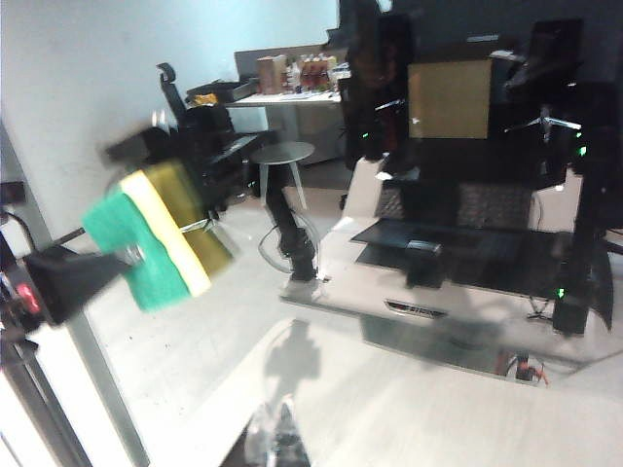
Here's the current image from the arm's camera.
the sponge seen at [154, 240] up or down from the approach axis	down
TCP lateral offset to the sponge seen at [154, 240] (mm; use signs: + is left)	+131
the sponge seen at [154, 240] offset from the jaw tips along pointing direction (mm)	244
